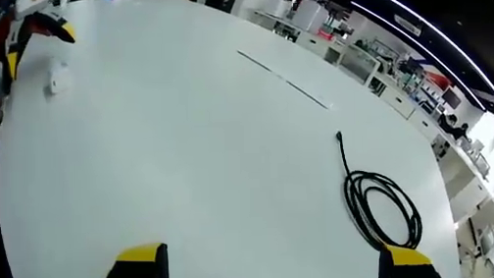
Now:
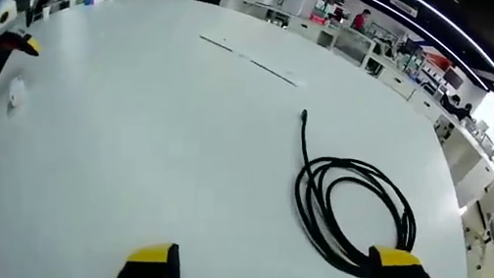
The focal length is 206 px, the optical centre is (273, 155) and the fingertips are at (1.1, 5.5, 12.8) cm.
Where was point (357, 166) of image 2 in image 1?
[378, 178]
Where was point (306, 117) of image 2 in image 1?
[341, 137]
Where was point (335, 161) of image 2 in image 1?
[365, 174]
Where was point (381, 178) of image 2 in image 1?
[395, 188]
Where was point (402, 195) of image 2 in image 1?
[411, 202]
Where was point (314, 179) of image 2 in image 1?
[355, 187]
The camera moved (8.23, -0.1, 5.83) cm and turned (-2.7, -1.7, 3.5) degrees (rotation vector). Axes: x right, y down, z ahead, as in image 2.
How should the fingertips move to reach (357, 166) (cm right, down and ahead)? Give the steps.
In image 1: (378, 178)
Lens distortion: too large to triangulate
Depth by eye ≈ 25.5 cm
Right of the camera ≈ 11.0 cm
Down from the camera ≈ 1.4 cm
Offset = (right, down, depth) − fingertips = (11.0, 1.4, 25.5) − (1.1, 5.5, 12.8) = (9.9, -4.1, 12.7) cm
Is that point where the fingertips would close? no
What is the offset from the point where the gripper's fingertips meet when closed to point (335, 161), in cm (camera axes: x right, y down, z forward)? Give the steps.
In image 1: (365, 174)
Lens distortion: too large to triangulate
Depth by eye ≈ 24.5 cm
Right of the camera ≈ 7.7 cm
Down from the camera ≈ 0.7 cm
Offset = (right, down, depth) − fingertips = (7.7, 0.7, 24.5) − (1.1, 5.5, 12.8) = (6.6, -4.8, 11.7) cm
Is that point where the fingertips would close? no
